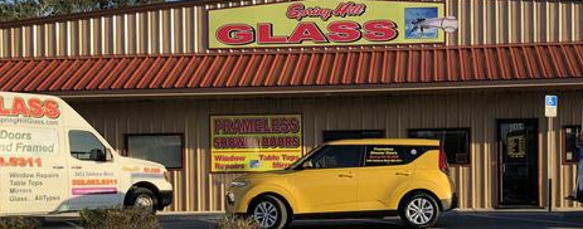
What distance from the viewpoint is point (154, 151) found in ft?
65.7

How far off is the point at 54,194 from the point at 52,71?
6.18m

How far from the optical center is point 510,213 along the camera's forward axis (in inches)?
658

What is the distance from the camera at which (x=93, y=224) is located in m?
7.03

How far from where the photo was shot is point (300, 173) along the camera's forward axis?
13221mm

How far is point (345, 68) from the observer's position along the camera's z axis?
723 inches

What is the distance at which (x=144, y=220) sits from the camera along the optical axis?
7.15 m

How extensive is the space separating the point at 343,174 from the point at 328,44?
22.8 ft

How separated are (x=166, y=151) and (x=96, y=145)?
4.51 m

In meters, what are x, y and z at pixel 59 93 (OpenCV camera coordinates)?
(-5.14, -0.47, 18.69)

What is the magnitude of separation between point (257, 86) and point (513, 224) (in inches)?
259

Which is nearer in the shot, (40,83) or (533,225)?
(533,225)

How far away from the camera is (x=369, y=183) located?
13.2 meters

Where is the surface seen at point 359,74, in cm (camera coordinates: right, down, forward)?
(149, -87, 1788)

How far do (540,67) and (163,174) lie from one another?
818cm

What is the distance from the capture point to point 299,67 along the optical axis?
18729 millimetres

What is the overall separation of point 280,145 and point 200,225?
4643mm

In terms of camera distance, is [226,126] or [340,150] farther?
[226,126]

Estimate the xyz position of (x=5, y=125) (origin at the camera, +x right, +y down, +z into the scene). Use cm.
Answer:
(-487, 18, 1442)

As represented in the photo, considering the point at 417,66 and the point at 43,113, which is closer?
the point at 43,113

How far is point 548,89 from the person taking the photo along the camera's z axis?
57.7 ft
